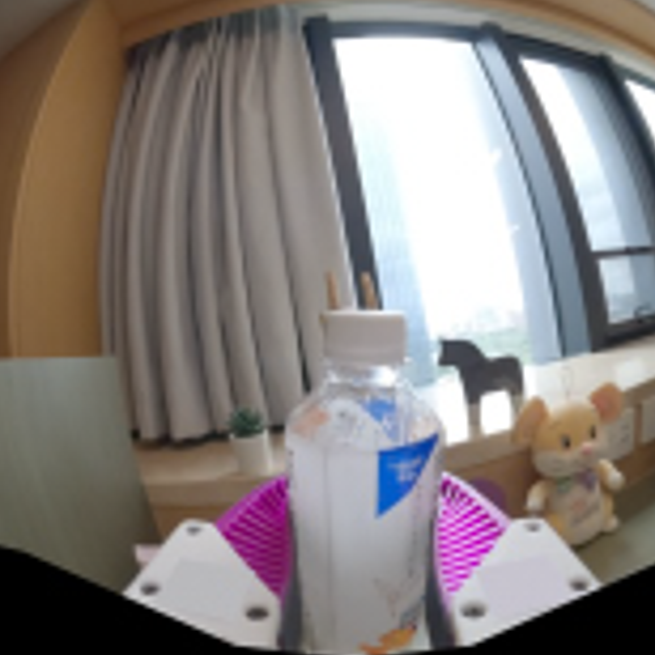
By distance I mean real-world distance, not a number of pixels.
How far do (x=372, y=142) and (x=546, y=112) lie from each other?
0.734 m

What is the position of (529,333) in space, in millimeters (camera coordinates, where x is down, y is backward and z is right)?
(23, -1137, 685)

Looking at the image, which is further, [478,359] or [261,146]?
[261,146]

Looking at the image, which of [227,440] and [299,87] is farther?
[299,87]

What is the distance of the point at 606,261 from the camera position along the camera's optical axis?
1.079 meters

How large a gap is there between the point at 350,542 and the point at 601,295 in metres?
1.335

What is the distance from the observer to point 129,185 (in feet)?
2.750

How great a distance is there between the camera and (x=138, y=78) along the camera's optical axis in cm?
94.6

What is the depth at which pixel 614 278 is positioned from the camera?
1.080m

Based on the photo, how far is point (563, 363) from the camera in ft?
3.182

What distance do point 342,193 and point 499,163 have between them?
0.649m

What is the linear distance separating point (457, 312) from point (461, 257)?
182mm

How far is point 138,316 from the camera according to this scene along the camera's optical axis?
0.749 m

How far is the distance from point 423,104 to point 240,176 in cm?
78.8

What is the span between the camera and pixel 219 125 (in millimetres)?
863

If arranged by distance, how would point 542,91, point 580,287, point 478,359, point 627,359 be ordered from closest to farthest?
point 478,359
point 627,359
point 580,287
point 542,91

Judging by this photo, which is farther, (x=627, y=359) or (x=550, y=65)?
(x=550, y=65)

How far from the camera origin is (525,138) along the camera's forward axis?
1.122m

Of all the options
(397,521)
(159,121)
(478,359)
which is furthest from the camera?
(159,121)

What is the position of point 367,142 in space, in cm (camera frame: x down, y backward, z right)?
(-61.0, -111.7, 12.5)

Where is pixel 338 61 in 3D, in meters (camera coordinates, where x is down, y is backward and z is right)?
(-0.940, -1.072, 0.019)

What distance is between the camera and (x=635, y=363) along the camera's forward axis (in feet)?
2.167

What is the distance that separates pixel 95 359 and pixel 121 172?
726 mm
